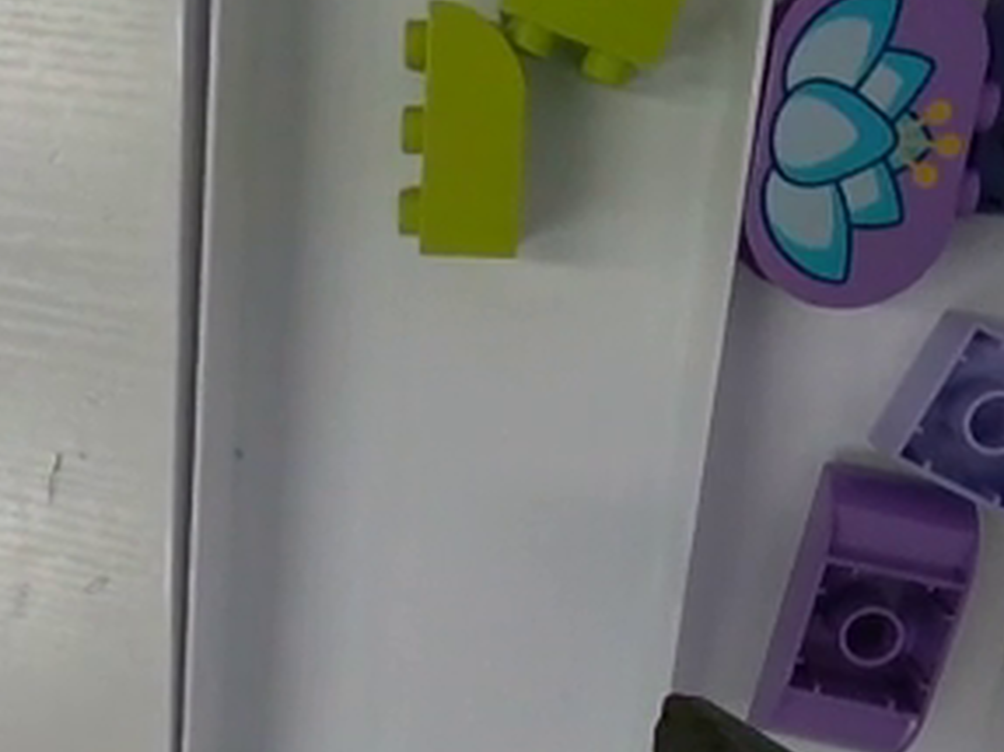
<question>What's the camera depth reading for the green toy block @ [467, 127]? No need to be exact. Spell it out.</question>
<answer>Two hundred sixty-two millimetres.</answer>
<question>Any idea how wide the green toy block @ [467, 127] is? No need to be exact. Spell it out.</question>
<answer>Twenty-three millimetres.</answer>
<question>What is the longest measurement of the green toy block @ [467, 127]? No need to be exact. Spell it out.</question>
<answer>Forty-five millimetres.</answer>
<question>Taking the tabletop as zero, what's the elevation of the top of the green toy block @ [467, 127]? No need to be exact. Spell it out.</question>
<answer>Thirty-five millimetres.</answer>
